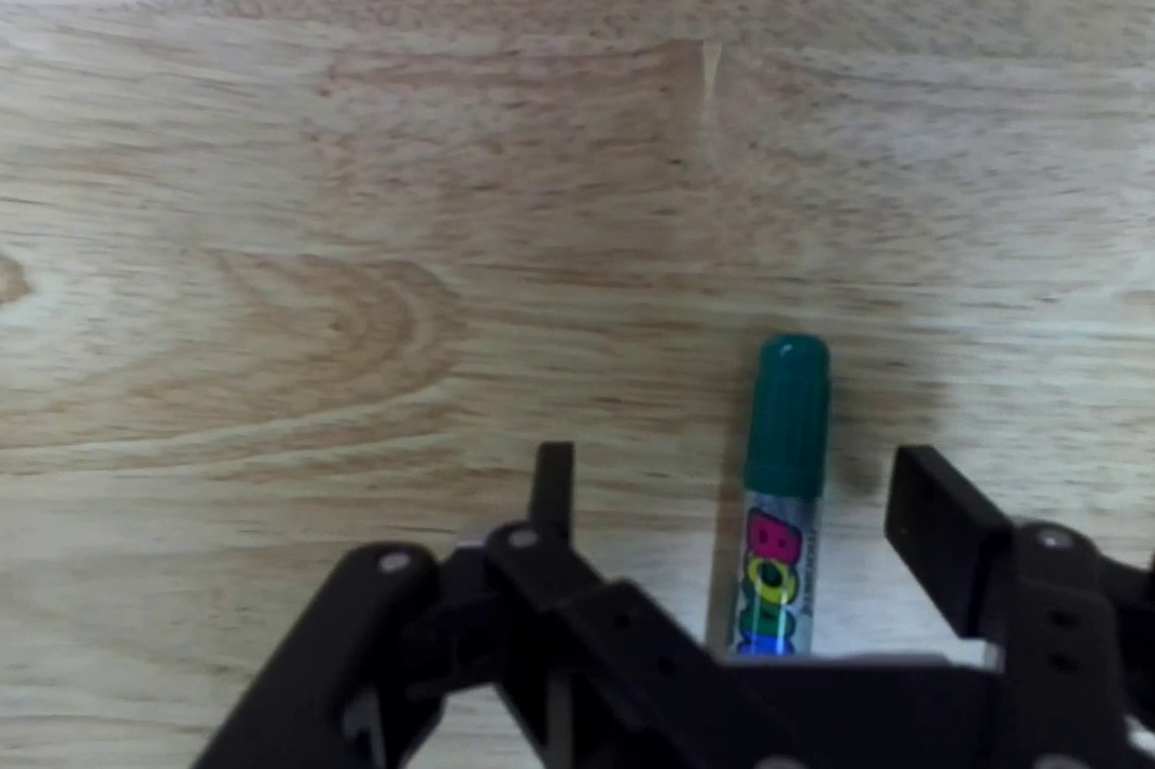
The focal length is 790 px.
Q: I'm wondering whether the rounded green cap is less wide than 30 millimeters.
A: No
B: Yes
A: B
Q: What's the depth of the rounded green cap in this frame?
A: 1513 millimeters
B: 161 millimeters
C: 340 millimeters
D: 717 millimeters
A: B
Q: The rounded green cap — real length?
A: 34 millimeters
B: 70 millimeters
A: A
